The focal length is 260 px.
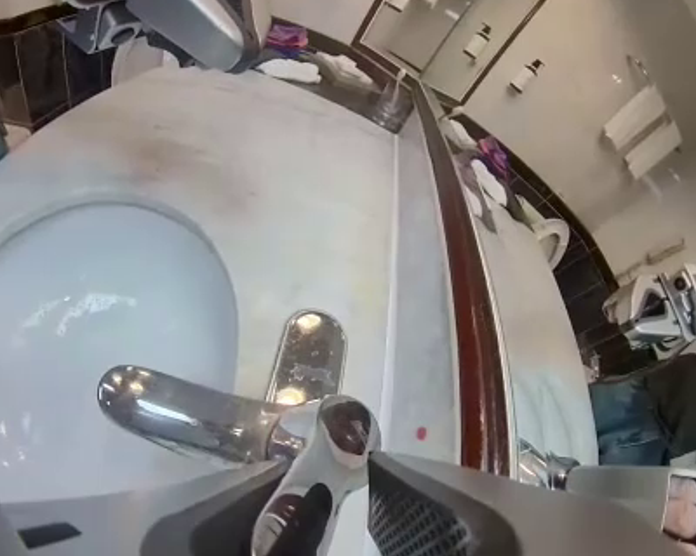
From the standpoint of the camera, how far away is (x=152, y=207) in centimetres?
26.9

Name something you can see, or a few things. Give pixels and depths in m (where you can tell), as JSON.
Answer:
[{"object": "basin", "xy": [58, 301]}, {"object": "lever handle", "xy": [305, 506]}, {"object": "spout", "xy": [169, 412], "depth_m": 0.098}]

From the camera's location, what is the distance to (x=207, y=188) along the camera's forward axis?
0.301 metres

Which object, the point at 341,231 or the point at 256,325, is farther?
the point at 341,231

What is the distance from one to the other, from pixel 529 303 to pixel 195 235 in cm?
66.8

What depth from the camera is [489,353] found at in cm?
16.4

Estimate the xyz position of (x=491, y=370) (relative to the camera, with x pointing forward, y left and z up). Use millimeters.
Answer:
(156, -96, -59)

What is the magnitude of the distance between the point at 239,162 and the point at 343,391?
33.7 cm

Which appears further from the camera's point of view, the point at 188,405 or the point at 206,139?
the point at 206,139

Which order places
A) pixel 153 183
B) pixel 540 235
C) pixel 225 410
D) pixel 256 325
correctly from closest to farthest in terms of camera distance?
pixel 225 410, pixel 256 325, pixel 153 183, pixel 540 235

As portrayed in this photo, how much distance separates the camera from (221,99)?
44.1 centimetres

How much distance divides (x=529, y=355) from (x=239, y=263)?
1.700 feet

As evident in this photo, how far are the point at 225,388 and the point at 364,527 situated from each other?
174 millimetres

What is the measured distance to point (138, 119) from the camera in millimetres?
321

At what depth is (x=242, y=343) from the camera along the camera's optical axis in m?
0.218

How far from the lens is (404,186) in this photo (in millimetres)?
473

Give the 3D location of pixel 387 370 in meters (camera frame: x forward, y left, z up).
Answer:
(0.264, -0.042, -0.097)

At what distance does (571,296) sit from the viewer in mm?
1330
